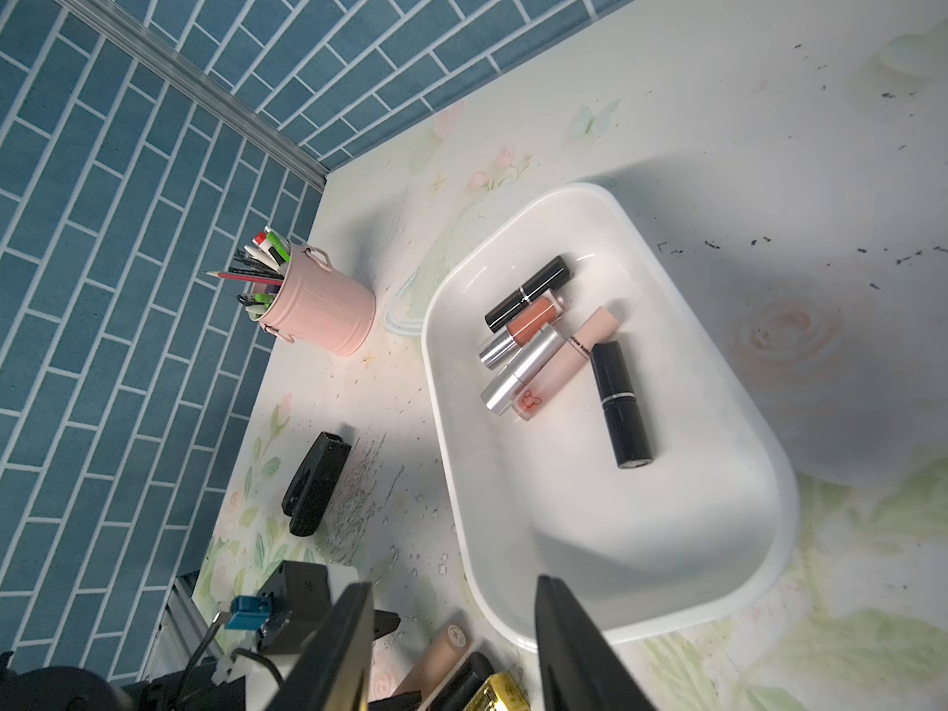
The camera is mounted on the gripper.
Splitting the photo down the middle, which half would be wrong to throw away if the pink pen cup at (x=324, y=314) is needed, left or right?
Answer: left
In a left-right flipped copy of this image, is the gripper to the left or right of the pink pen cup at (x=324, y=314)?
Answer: left
